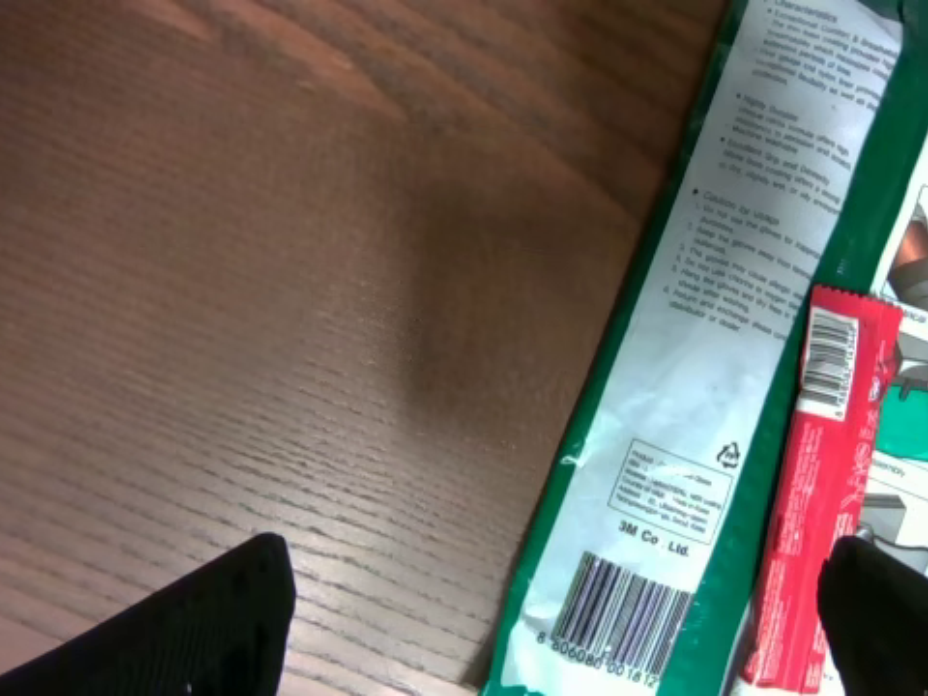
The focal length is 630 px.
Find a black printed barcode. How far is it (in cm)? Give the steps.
Location: (621, 615)
Opposite edges: (568, 595), (675, 639)
Size in the image = sqrt((675 - 568)**2 + (639 - 595)**2) = 116 px
Physical size ~ 3.5 cm
Depth = focal length * physical size / size in the image = 630 * 3.5 / 116 = 19.0 cm
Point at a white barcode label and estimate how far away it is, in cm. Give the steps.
Location: (832, 327)
Opposite edges: (821, 415), (835, 313)
Size in the image = sqrt((835 - 821)**2 + (415 - 313)**2) = 103 px
Physical size ~ 3.2 cm
Depth = focal length * physical size / size in the image = 630 * 3.2 / 103 = 19.6 cm
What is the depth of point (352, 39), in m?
0.191
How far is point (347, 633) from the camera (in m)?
0.193
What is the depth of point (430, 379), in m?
0.195
